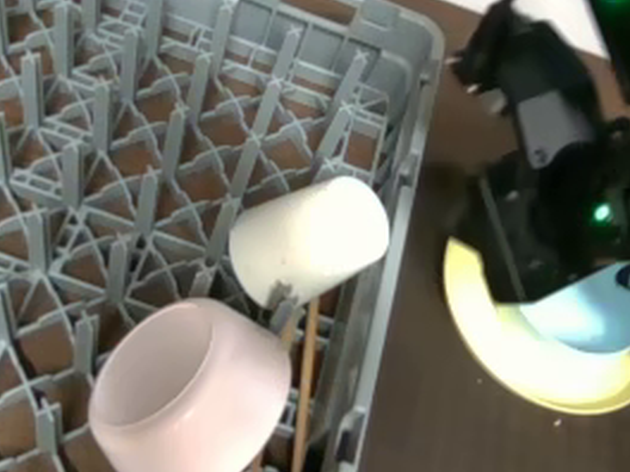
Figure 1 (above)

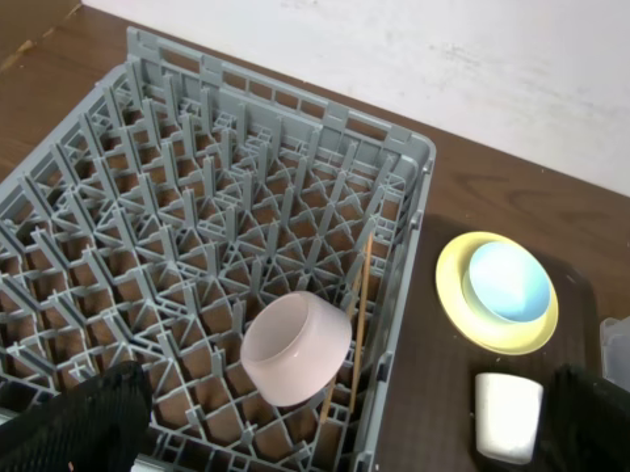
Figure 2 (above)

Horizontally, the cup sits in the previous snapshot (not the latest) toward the left.
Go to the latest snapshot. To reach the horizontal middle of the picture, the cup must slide left.
